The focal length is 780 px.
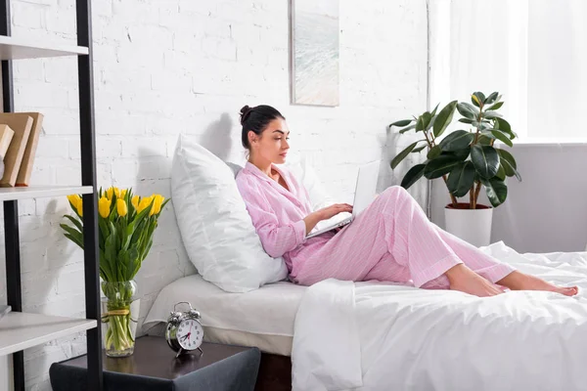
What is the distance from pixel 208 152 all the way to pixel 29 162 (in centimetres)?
103

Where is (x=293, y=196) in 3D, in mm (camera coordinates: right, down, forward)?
(-2, 6, 3146)

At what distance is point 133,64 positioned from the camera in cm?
269

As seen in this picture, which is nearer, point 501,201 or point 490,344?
point 490,344

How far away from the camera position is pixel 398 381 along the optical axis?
2.27 m

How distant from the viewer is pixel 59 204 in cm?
240

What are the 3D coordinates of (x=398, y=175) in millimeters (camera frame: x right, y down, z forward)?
(662, -126, 4887)

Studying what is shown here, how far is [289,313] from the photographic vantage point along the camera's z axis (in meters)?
2.51

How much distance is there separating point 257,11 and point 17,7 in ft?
4.45

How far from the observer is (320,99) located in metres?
3.88

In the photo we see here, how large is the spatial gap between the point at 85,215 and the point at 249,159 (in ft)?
4.01

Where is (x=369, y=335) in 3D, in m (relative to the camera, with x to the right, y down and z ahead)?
(0.23, 0.43, 2.37)

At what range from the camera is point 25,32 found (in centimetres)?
225

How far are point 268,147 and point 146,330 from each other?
885 mm

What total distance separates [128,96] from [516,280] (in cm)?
149

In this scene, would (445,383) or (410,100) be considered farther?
(410,100)

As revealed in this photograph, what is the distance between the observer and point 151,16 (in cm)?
277

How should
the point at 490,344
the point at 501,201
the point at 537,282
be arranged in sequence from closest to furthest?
the point at 490,344
the point at 537,282
the point at 501,201

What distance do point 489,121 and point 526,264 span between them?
1720 millimetres

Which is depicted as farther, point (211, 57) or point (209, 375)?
point (211, 57)

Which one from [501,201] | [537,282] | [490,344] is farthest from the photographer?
[501,201]

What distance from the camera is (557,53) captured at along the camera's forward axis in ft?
15.4

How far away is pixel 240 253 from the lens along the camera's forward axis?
9.05ft
